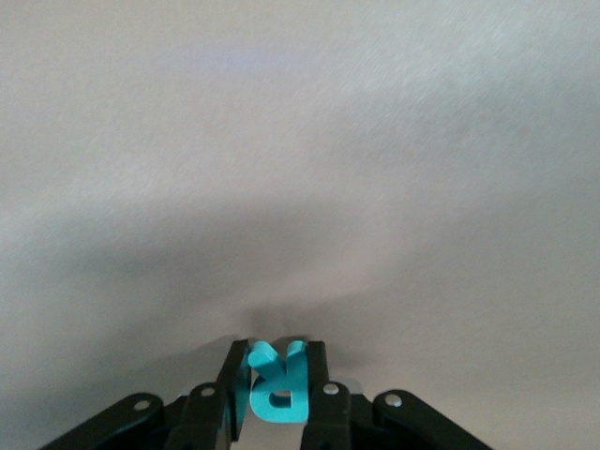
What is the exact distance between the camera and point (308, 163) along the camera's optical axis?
0.155 m

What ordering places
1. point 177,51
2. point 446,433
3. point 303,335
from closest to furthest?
1. point 446,433
2. point 177,51
3. point 303,335

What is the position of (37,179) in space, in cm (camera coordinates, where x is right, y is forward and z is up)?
(-11.5, 15.6, 2.0)

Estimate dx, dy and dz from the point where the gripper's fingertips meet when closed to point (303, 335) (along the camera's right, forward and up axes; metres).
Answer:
(0.011, 0.005, 0.009)

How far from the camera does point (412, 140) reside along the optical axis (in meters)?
0.153

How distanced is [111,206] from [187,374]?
0.086 m

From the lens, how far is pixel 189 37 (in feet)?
0.478

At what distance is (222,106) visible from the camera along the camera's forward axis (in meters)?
0.151

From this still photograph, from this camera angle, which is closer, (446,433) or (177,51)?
(446,433)

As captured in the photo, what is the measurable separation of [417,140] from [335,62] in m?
0.047

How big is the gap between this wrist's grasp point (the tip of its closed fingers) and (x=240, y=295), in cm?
3.3

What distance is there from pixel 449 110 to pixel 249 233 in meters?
0.100

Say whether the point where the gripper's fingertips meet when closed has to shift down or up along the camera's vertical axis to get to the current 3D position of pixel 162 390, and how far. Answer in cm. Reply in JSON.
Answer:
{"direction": "down", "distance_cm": 2.0}

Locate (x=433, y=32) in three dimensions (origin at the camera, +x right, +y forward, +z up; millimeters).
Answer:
(53, 145, 78)

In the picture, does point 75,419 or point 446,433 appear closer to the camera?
point 446,433

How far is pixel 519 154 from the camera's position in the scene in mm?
153

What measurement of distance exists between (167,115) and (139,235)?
5.4cm

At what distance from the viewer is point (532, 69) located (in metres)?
0.147

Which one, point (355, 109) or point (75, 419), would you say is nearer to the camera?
point (355, 109)

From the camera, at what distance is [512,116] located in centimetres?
15.1

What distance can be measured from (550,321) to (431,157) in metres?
0.096

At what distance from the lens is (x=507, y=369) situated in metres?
0.171

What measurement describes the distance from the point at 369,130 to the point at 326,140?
18 mm

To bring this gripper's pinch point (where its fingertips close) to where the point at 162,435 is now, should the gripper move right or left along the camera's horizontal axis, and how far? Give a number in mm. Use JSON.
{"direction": "left", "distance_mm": 30}

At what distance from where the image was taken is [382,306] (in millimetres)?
166

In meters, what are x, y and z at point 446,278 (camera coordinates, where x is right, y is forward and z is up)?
(0.065, 0.164, -0.024)

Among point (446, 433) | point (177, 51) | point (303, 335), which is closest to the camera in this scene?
point (446, 433)
